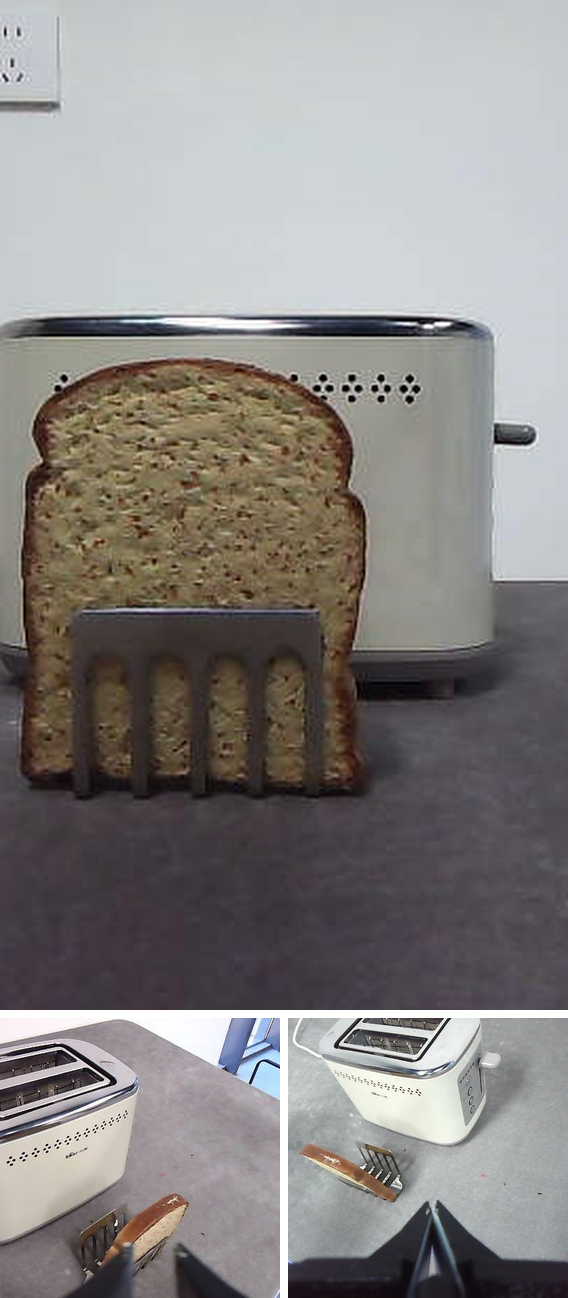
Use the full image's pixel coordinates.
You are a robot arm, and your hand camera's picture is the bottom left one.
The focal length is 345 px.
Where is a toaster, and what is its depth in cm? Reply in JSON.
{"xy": [18, 1155], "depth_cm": 34.9}
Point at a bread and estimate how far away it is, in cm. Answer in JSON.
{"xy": [153, 1222], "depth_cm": 33.6}
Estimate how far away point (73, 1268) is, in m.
0.441
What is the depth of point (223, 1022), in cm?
162.6
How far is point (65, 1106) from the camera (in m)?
0.372
